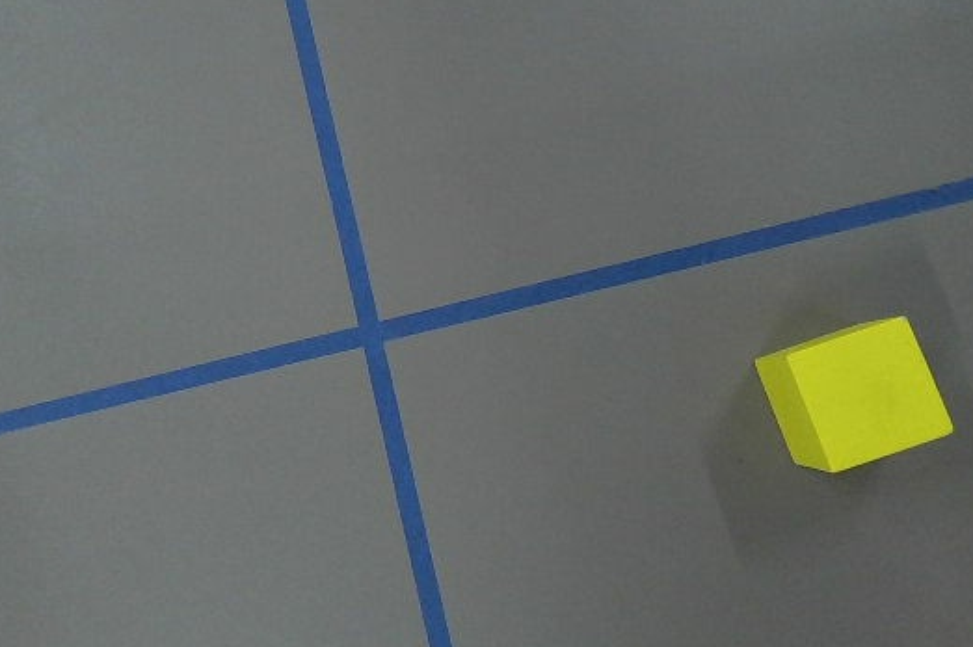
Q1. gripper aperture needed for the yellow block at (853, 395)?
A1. About 6.5 cm

